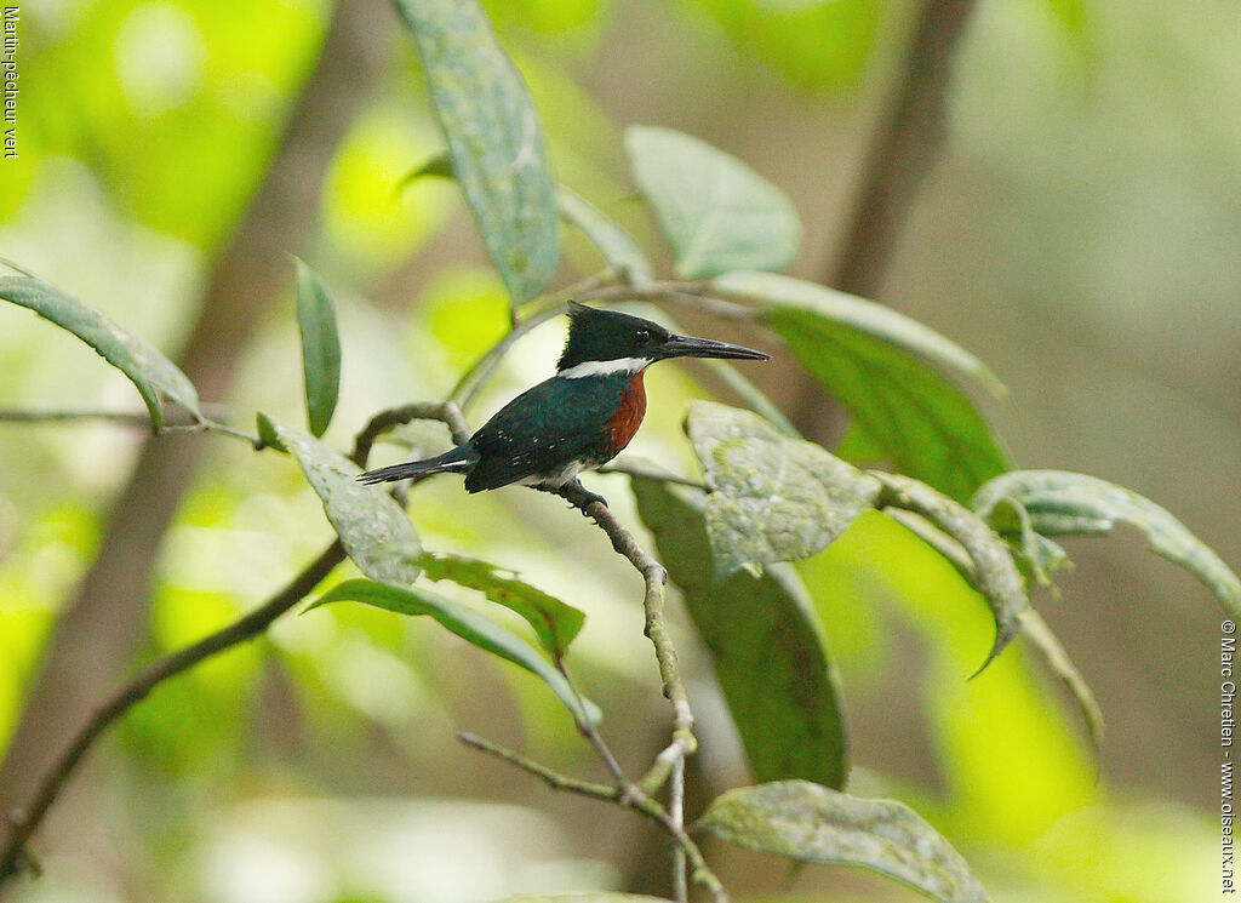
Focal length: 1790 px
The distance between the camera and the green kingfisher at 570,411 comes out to 80.3 cm.
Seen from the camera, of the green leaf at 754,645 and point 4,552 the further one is point 4,552.
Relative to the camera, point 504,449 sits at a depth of 76.9 cm.
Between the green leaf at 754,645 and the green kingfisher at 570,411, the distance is 13.9 cm.
